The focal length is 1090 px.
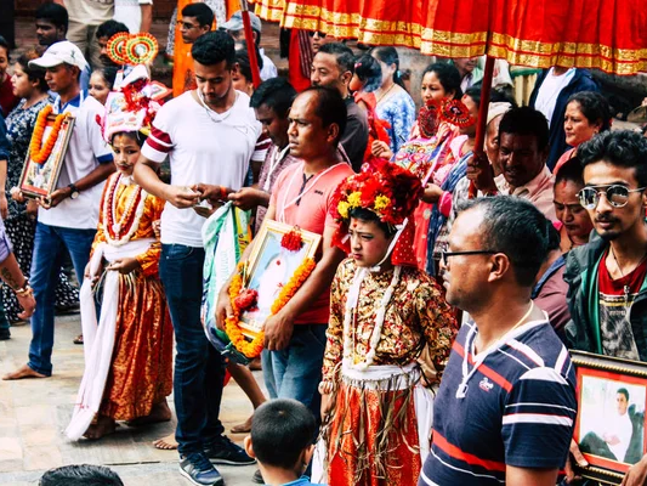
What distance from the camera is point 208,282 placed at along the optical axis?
5.87 metres

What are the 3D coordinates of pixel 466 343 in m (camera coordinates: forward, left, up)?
(3.40, -0.45, -0.31)

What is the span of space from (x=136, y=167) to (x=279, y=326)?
1.65m

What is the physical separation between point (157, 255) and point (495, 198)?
3833 millimetres

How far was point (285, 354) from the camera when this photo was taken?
5.49 meters

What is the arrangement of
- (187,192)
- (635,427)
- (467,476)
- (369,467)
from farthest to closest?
(187,192) > (369,467) > (635,427) > (467,476)

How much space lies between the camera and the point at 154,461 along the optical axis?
21.5ft

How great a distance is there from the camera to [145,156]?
247 inches

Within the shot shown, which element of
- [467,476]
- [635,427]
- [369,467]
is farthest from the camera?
[369,467]

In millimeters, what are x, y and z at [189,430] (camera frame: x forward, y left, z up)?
(6316, 773, -1086)

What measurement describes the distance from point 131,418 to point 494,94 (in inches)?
129

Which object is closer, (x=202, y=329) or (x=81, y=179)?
(x=202, y=329)

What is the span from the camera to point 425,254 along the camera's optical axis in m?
6.98

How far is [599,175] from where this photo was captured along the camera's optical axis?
13.1 ft

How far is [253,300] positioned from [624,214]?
210 centimetres

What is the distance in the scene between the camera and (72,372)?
8.18 m

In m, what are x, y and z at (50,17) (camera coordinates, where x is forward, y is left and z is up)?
(10.92, 2.73, 2.25)

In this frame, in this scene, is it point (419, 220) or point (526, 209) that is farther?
point (419, 220)

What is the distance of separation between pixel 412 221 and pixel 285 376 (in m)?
1.10

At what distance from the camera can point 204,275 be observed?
593cm

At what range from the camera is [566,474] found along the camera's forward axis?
4020mm

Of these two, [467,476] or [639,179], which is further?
[639,179]

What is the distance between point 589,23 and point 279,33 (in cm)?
1006
